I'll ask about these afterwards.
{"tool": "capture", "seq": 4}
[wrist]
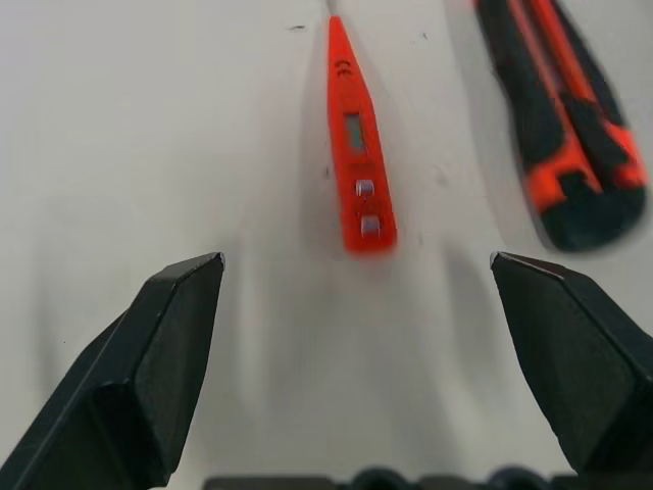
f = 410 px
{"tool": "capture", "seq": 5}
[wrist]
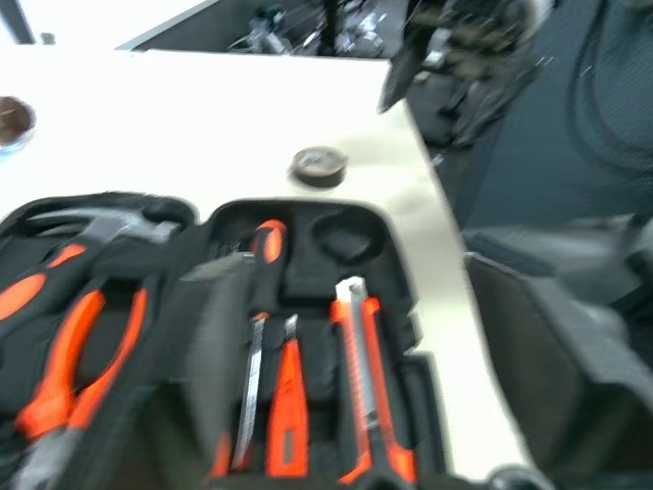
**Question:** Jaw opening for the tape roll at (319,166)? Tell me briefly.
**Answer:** Approximately 2.1 inches.

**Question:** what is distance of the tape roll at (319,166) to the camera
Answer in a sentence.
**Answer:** I'd estimate 15.6 inches.

